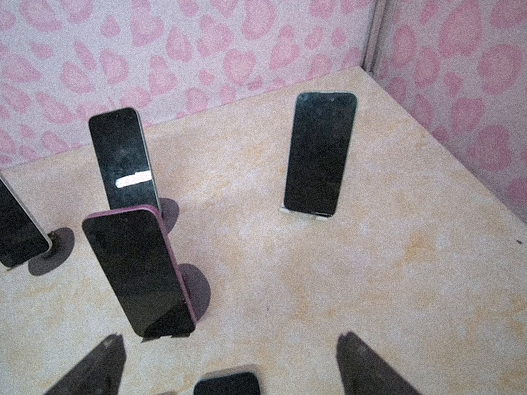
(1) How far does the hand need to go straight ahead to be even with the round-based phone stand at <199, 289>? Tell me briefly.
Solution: The round-based phone stand at <199, 289>: 18 cm.
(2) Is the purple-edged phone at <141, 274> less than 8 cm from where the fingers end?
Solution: no
